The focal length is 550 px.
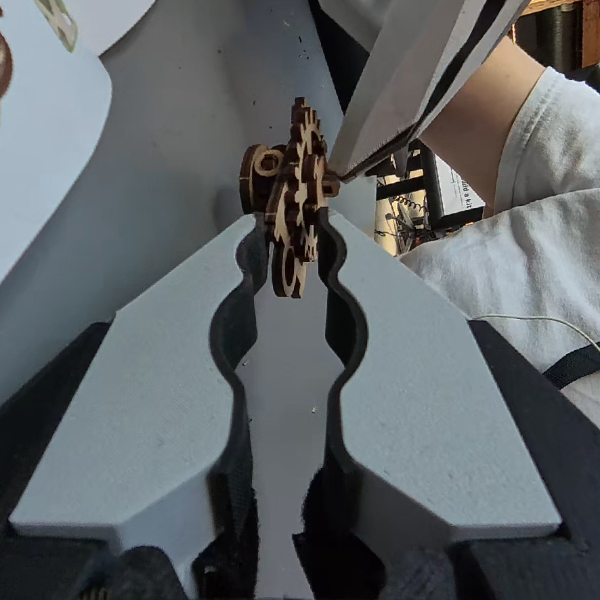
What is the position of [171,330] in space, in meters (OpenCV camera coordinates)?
(-0.021, 0.005, 0.094)

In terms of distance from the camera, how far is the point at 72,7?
0.350 feet

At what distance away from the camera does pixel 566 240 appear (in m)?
0.350

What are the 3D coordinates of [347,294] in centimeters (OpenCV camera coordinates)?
(0.9, -0.2, 10.2)

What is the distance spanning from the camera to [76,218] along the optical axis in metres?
0.106

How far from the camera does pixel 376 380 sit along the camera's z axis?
8.4 centimetres

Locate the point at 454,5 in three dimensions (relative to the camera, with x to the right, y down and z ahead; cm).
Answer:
(3.8, -7.2, 12.8)

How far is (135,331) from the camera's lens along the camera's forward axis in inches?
3.70

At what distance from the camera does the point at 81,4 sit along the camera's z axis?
0.109 m

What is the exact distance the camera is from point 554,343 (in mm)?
318

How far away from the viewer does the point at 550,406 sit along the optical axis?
0.263 ft

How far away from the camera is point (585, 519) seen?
0.217 ft
